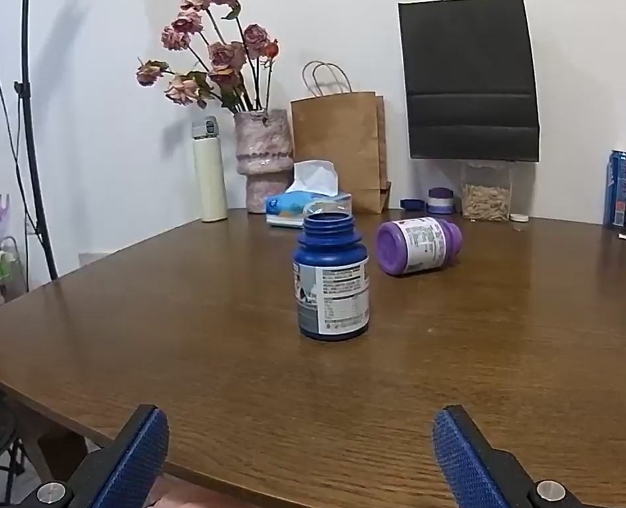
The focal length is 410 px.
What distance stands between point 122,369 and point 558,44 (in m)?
0.95

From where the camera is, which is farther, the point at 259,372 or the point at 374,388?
the point at 259,372

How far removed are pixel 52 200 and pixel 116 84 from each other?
58.9 centimetres

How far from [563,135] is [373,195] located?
44.7cm

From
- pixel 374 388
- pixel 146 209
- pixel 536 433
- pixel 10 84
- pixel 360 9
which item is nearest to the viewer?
pixel 536 433

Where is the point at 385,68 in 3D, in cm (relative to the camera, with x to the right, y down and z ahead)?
(16.1, -41.5, 83.7)

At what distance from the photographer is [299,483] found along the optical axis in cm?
18.6

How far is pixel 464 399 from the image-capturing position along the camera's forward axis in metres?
0.24

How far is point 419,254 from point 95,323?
0.37 meters

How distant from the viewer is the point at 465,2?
0.62 metres

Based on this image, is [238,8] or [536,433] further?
[238,8]

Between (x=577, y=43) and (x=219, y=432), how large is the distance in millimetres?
943

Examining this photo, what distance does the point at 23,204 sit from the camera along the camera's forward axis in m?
1.49

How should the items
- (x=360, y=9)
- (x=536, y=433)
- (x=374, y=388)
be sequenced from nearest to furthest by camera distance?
1. (x=536, y=433)
2. (x=374, y=388)
3. (x=360, y=9)

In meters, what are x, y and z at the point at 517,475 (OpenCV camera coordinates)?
(0.046, 0.047, 0.072)

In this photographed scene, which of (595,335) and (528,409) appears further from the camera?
(595,335)

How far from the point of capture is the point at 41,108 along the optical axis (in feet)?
4.20

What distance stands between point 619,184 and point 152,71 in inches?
42.05

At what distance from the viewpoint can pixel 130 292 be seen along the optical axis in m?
0.48

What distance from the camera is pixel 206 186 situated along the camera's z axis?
2.866 feet

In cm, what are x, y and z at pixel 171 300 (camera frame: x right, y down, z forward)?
(-16.2, 5.1, 44.6)

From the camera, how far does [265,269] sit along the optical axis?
0.53 m

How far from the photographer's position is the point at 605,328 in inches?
12.22
